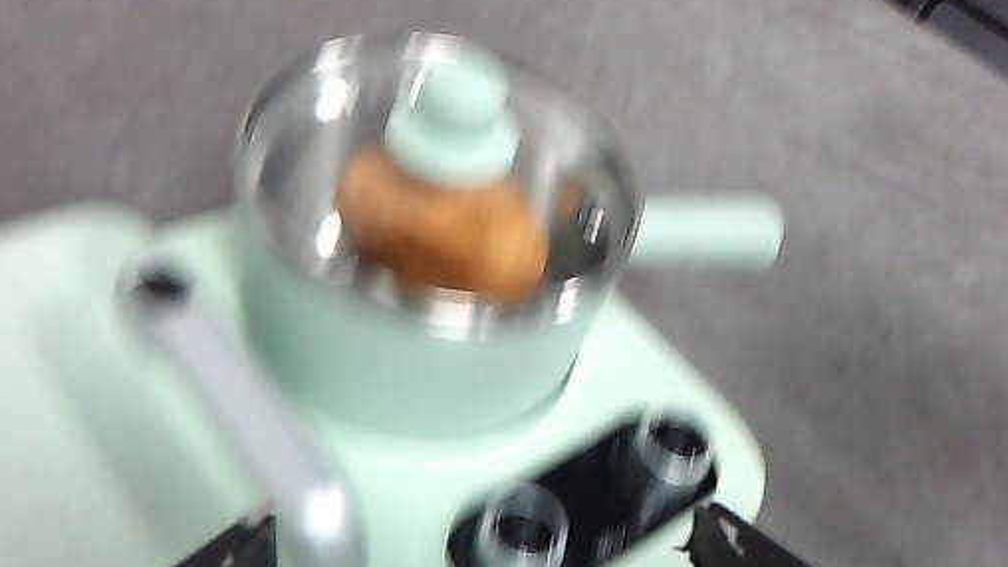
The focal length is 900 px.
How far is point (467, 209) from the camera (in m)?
0.35
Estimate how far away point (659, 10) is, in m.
0.75
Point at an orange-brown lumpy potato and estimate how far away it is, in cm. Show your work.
Location: (441, 226)
Endpoints: (335, 204), (547, 257)
Size in the image = √((547 − 335)² + (257 − 204)²) = 219 px
Actual size ≈ 9.1 cm
Distance = focal length × actual size / size in the image = 900 × 9.1 / 219 = 37.4 cm
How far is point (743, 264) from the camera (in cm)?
41.0
